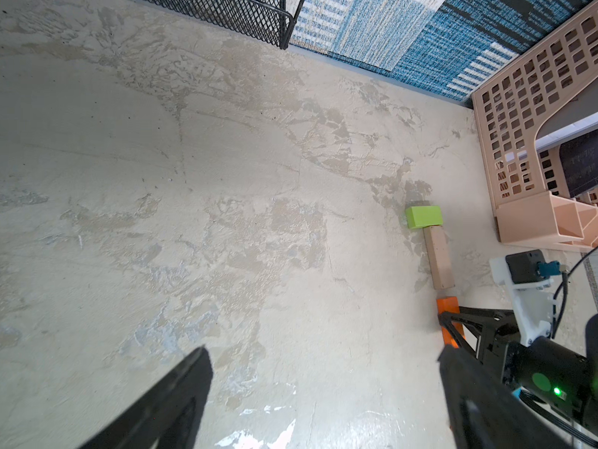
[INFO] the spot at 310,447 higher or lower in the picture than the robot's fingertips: lower
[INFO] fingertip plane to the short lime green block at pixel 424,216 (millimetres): 281
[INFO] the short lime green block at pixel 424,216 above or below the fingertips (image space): above
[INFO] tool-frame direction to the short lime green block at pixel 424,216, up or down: down
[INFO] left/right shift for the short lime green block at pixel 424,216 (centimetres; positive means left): -14
